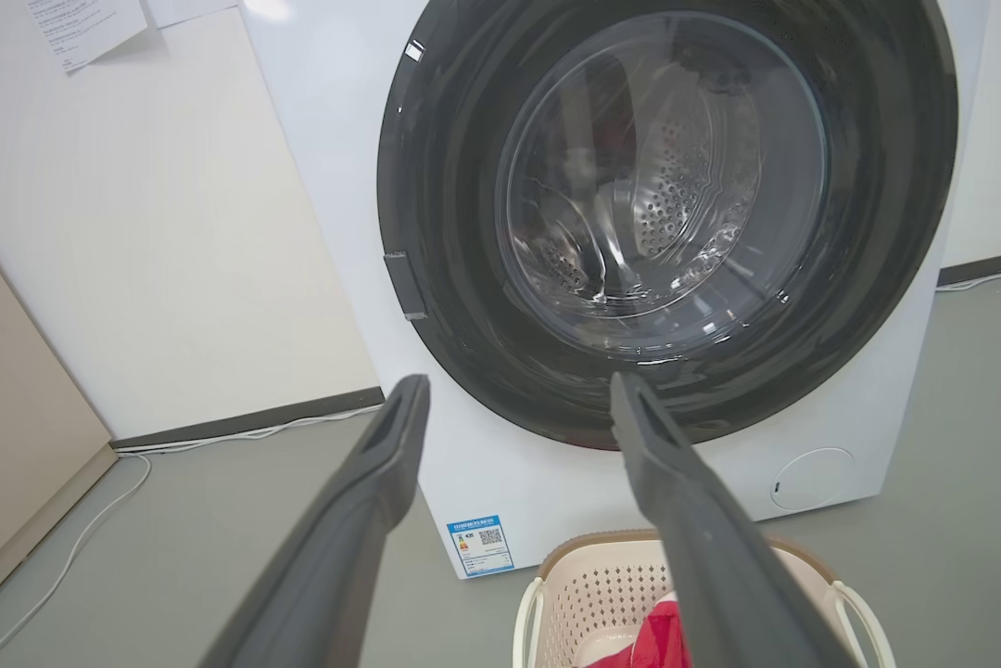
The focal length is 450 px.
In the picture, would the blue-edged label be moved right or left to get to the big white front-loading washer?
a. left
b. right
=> b
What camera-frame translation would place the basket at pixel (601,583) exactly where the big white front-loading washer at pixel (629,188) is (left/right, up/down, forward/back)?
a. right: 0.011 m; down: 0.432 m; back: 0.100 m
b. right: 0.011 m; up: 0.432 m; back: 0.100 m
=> b
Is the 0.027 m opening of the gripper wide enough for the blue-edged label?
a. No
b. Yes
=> a
